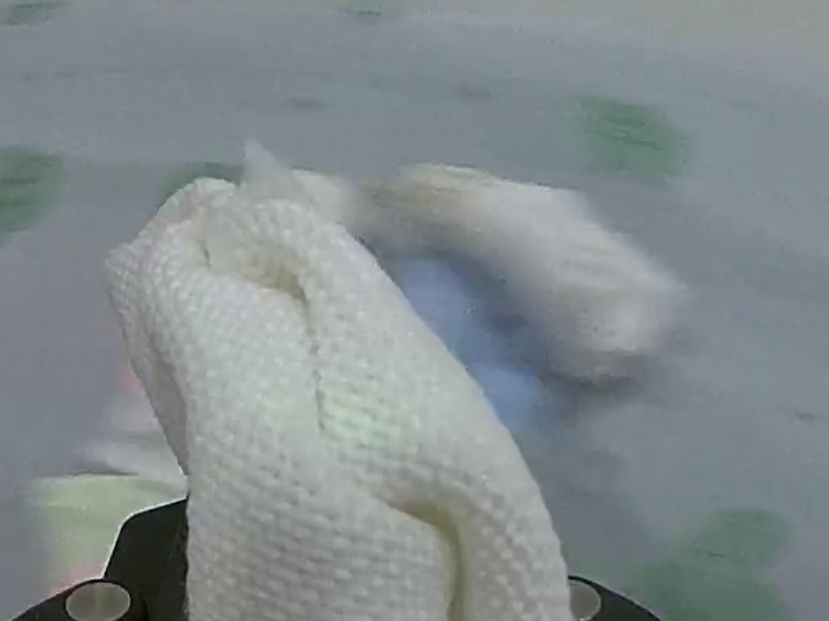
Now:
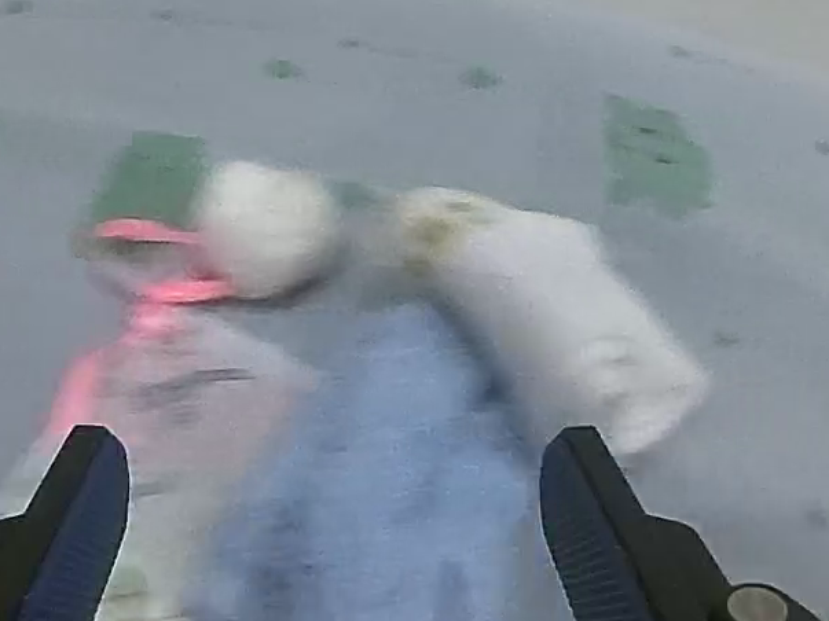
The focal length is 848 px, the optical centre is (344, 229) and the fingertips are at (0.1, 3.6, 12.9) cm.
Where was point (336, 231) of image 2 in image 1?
[365, 221]
